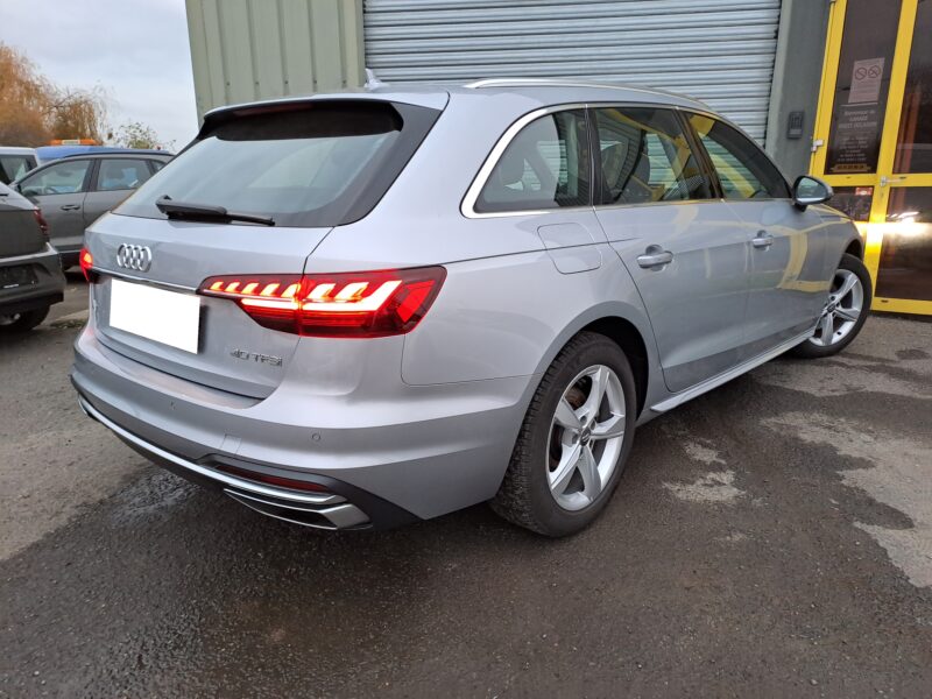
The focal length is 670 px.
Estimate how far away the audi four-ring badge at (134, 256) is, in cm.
180.4
